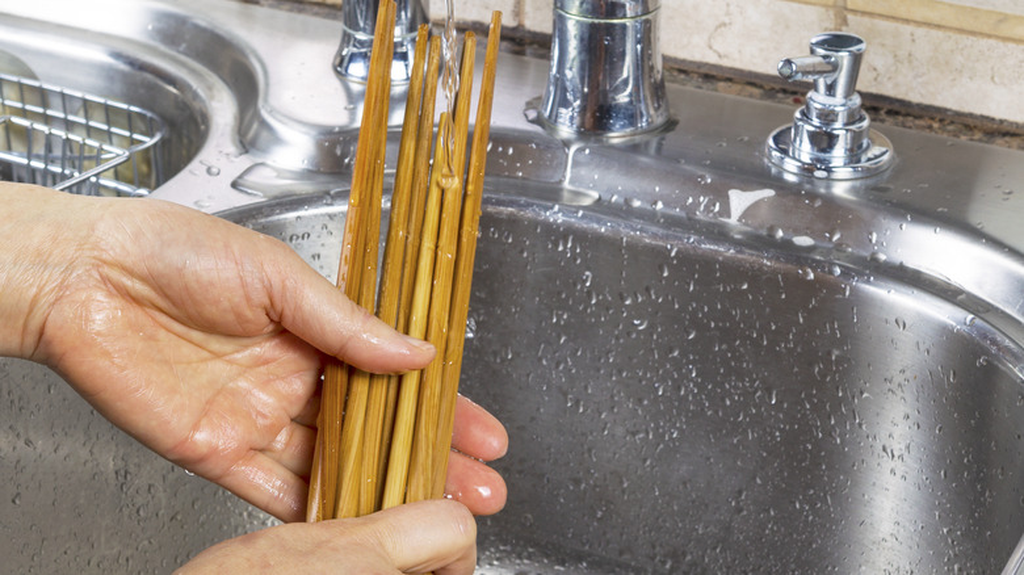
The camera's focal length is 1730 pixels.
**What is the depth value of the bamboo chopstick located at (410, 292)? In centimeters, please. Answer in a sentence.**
In camera coordinates, the bamboo chopstick located at (410, 292) has a depth of 67.8 centimeters.

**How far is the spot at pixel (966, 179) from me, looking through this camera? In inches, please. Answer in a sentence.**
Looking through the camera, the spot at pixel (966, 179) is about 32.5 inches away.

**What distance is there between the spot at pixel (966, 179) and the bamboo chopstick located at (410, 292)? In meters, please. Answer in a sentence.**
The straight-line distance between the spot at pixel (966, 179) and the bamboo chopstick located at (410, 292) is 0.301 meters.

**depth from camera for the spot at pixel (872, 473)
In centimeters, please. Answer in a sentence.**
The range from the camera to the spot at pixel (872, 473) is 79.8 centimeters.

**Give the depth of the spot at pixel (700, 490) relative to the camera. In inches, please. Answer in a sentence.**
Seen from the camera, the spot at pixel (700, 490) lies at a depth of 33.3 inches.

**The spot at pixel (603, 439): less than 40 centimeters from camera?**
Nope.

